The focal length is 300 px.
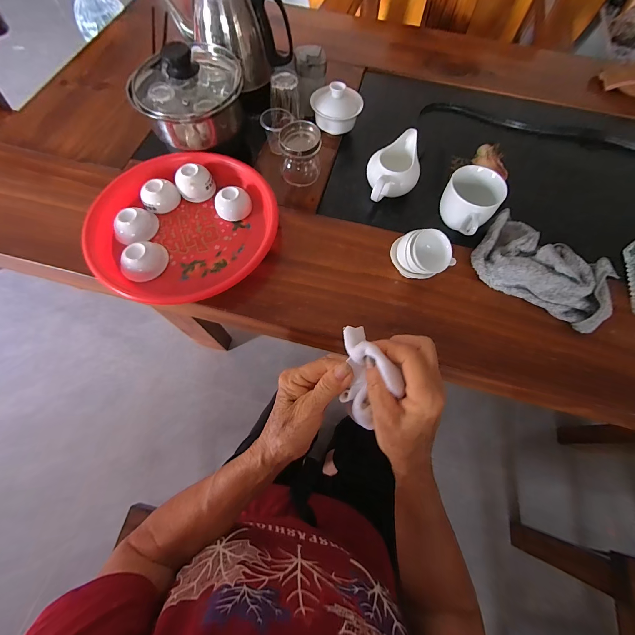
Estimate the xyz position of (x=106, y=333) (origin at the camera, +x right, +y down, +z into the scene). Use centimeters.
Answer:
(-79.5, 5.7, 114.9)

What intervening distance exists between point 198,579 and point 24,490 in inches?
42.97

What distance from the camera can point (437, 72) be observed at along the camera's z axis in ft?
1.964

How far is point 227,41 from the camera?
1.643 ft

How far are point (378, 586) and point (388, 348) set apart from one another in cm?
23.9

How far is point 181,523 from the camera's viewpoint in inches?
11.59

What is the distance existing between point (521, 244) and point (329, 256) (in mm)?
261

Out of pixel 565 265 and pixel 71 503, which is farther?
pixel 71 503

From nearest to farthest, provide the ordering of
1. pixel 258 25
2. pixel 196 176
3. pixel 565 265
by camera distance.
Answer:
pixel 565 265
pixel 196 176
pixel 258 25

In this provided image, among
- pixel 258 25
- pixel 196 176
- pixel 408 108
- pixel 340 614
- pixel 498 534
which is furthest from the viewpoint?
pixel 498 534

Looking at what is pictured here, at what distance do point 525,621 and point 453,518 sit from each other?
0.277m

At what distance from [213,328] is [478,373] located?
34.73 inches

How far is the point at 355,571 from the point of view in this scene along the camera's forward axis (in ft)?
0.989

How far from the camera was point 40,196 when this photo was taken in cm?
46.6

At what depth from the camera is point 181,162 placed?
463mm

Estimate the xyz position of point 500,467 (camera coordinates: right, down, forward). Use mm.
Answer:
(589, 478, 943)

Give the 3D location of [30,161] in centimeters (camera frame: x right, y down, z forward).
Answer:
(-47.2, -25.8, 50.4)

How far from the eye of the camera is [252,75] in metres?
0.543

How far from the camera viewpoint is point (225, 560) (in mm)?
282

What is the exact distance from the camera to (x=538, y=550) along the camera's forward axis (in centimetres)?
77.2

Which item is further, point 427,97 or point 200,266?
point 427,97

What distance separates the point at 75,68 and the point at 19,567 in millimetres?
1277

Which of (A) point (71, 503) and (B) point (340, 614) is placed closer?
(B) point (340, 614)
